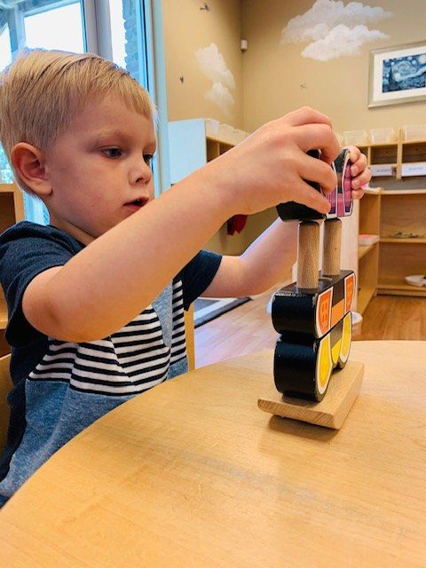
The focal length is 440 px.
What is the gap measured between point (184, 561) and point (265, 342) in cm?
200

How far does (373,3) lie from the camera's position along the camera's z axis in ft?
12.1

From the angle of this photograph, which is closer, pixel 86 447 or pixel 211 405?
pixel 86 447

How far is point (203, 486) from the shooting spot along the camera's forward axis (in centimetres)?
34

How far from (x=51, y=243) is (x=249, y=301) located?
2.70m

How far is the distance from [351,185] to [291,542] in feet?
1.25

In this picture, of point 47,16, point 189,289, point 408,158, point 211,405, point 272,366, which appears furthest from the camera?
point 408,158

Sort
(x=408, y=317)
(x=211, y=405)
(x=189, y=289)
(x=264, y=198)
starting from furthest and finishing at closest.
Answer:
1. (x=408, y=317)
2. (x=189, y=289)
3. (x=211, y=405)
4. (x=264, y=198)

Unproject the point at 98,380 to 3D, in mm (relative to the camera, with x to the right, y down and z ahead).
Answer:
(-145, 122, 557)

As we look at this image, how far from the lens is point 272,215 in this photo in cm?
420

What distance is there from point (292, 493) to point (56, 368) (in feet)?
1.19

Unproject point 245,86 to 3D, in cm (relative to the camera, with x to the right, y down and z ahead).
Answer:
(32, -193, 430)

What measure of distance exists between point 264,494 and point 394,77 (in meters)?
4.11

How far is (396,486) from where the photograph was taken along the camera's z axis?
0.33 m

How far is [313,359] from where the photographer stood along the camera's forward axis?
41 centimetres

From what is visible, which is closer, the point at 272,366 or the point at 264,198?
the point at 264,198

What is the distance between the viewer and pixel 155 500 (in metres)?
0.32

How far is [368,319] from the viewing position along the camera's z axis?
8.96 ft

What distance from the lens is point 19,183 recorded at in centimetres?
60

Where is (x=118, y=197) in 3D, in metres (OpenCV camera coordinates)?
(-0.12, -0.11, 0.56)

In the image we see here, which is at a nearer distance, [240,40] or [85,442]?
[85,442]

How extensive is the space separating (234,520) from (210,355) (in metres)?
1.75

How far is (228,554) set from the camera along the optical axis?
0.27 m
